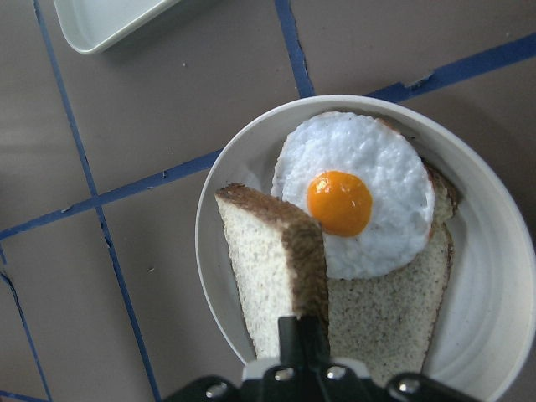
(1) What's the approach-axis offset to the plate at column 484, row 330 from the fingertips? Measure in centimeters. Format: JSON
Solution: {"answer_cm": 4.0}
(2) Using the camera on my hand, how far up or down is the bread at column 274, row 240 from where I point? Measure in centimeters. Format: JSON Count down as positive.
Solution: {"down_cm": -4.2}
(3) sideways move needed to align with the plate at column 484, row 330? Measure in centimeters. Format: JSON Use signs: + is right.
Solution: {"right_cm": 10.0}
